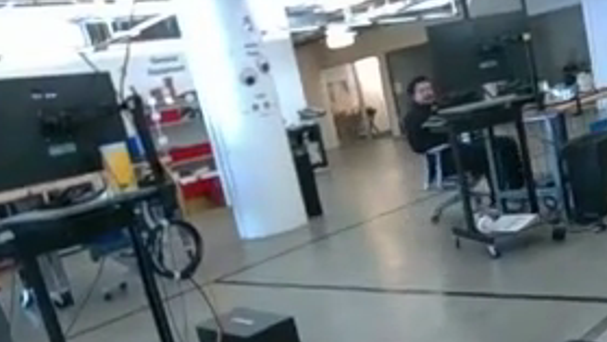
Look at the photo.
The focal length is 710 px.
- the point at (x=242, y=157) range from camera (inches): 213.3
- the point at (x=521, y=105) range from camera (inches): 157.3
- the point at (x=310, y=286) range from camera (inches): 162.1
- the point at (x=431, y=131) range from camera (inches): 161.2
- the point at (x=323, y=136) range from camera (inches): 228.7
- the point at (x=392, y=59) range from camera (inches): 213.2
